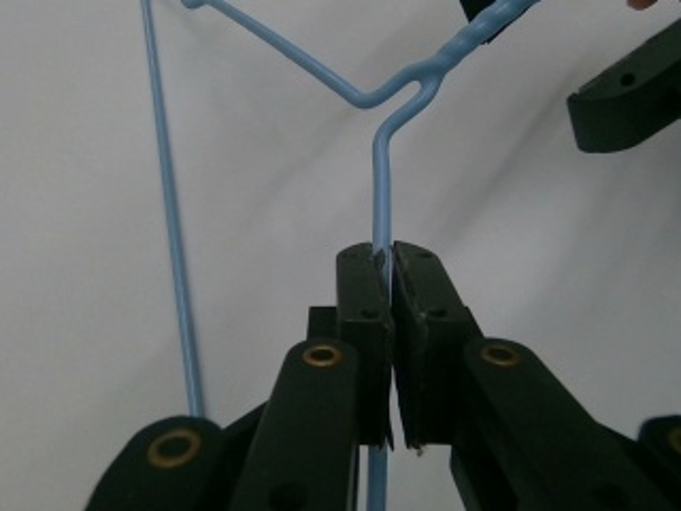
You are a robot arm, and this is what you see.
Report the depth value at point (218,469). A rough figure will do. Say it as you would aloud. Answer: Five centimetres.
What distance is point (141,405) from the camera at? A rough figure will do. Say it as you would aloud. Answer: Fifteen centimetres.
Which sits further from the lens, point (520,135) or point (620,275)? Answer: Point (520,135).
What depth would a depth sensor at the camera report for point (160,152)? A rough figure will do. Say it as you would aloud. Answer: Twenty centimetres.
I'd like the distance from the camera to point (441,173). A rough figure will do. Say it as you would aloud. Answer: Twenty centimetres.
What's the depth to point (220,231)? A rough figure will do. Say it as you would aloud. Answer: Nineteen centimetres.
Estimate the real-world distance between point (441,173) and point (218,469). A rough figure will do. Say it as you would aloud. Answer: Seventeen centimetres.
